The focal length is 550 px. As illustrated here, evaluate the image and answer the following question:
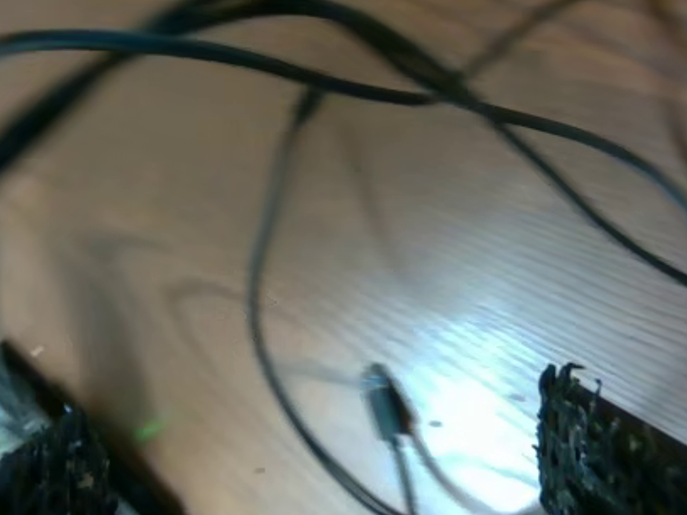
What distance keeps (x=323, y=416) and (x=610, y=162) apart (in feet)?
0.70

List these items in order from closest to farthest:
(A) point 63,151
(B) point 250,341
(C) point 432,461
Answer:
1. (C) point 432,461
2. (B) point 250,341
3. (A) point 63,151

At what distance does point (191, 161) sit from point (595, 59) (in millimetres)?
260

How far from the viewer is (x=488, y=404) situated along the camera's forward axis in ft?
0.94

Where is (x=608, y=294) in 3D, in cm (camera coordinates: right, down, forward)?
(11.6, 1.6, 25.2)

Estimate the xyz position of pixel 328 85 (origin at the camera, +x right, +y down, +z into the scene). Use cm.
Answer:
(-0.9, -10.0, 31.7)

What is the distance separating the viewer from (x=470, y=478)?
297mm

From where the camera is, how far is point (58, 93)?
0.47 meters

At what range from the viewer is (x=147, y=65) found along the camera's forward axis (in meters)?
0.40

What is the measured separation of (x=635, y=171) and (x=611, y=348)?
78mm

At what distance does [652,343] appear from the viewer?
0.24m

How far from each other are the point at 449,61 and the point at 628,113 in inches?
3.38

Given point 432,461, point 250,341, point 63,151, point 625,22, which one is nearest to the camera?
point 625,22

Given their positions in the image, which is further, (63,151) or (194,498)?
(63,151)

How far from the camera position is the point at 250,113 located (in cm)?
35.0

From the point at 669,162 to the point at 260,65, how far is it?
23.1cm

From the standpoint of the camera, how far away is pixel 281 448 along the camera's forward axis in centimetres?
36.7

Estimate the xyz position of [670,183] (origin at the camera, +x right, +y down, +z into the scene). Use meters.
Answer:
(0.134, -0.031, 0.235)

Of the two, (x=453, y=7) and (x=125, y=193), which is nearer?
(x=453, y=7)

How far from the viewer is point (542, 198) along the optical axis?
10.30 inches

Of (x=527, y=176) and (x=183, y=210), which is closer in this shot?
(x=527, y=176)

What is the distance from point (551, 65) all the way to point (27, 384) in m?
0.53

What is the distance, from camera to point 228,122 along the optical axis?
36.1 cm
